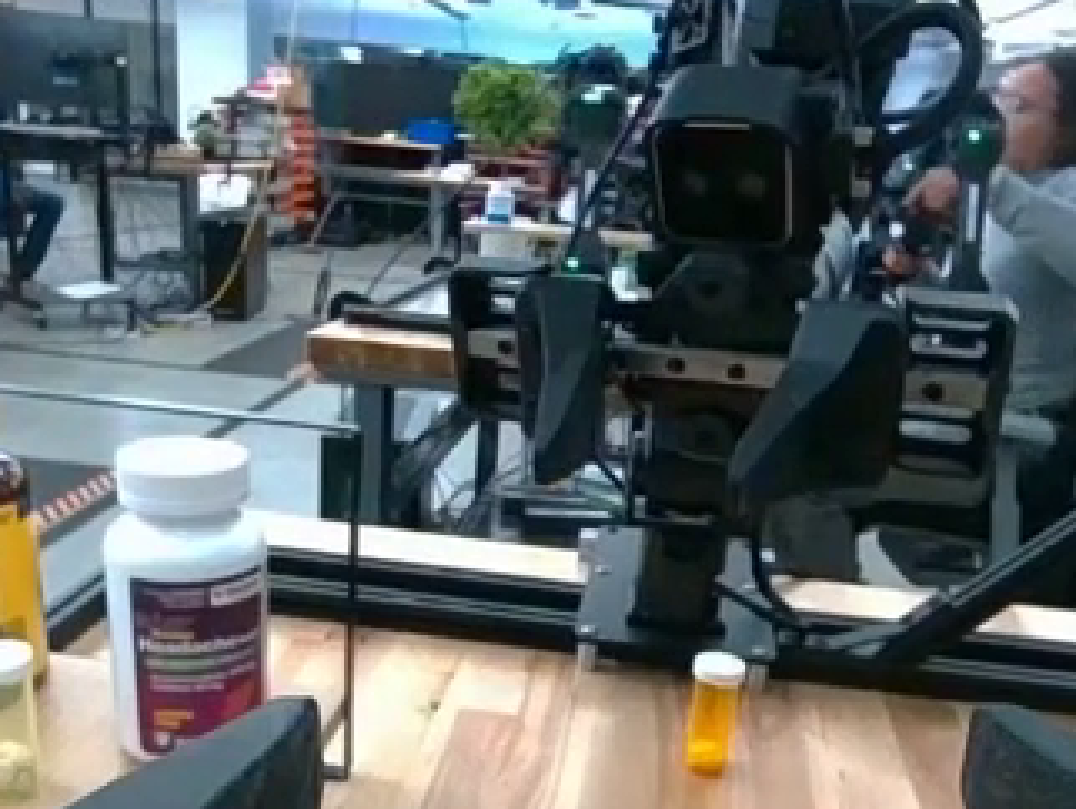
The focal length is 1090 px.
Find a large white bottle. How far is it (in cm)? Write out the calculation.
Pixel: (185, 539)
Endpoints: (109, 598), (266, 593)
Size in pixels = √((266 − 109)² + (598 − 593)²) = 157 px
True size ≈ 6.0 cm
Depth = focal length × true size / size in pixels = 1090 × 6.0 / 157 = 41.7 cm
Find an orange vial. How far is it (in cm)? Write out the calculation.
Pixel: (720, 670)
Endpoints: (709, 775), (721, 652)
Size in pixels = √((721 − 709)² + (775 − 652)²) = 124 px
True size ≈ 6.6 cm
Depth = focal length × true size / size in pixels = 1090 × 6.6 / 124 = 58.0 cm
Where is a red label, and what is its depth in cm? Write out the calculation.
Pixel: (195, 620)
Endpoints: (134, 667), (264, 660)
Size in pixels = √((264 − 134)² + (667 − 660)²) = 130 px
True size ≈ 5.1 cm
Depth = focal length × true size / size in pixels = 1090 × 5.1 / 130 = 42.8 cm
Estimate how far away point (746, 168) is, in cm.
35.4
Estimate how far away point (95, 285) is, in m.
4.76
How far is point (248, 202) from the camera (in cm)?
484.3
